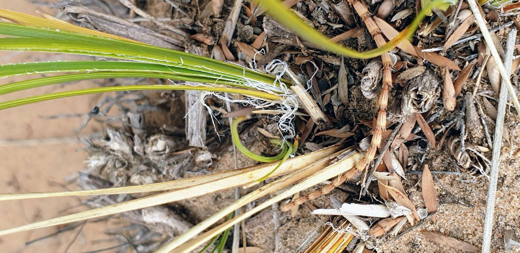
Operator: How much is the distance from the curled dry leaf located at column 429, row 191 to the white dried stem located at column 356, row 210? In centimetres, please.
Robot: 2.4 cm
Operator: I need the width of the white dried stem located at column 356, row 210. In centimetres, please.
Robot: About 0.3 cm.
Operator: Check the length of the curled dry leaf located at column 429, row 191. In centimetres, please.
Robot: Around 1.9 cm long.
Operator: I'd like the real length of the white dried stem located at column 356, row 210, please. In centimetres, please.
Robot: Estimated 2.6 cm.
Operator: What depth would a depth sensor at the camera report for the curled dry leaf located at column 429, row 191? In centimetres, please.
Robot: The depth is 11.1 cm.
